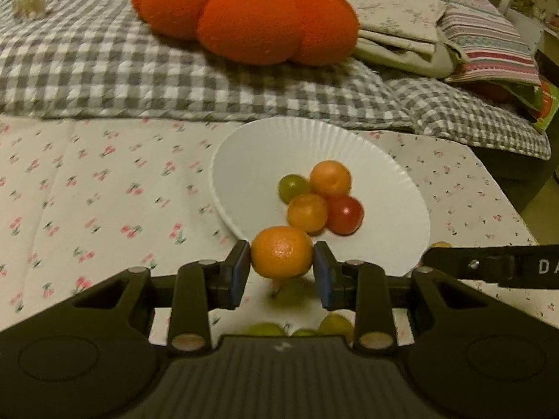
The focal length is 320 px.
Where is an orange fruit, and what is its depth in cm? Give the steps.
Pixel: (282, 249)
Edge pixels: (281, 226), (281, 279)
Apparent span = 279 - 226 = 53 px
Actual span ≈ 2.5 cm
Distance = focal length · actual span / apparent span = 320 · 2.5 / 53 = 15.1 cm
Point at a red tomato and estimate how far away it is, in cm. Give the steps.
Pixel: (346, 212)
Edge pixels: (344, 235), (345, 195)
Apparent span = √((345 - 344)² + (235 - 195)²) = 40 px
Actual span ≈ 3.7 cm
Distance = focal length · actual span / apparent span = 320 · 3.7 / 40 = 29.6 cm
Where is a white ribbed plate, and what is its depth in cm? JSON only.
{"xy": [263, 150], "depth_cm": 32.7}
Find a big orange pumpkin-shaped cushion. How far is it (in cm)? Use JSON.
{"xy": [246, 19], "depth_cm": 34.5}
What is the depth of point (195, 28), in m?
0.354
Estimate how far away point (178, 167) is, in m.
0.308
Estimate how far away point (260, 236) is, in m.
0.151
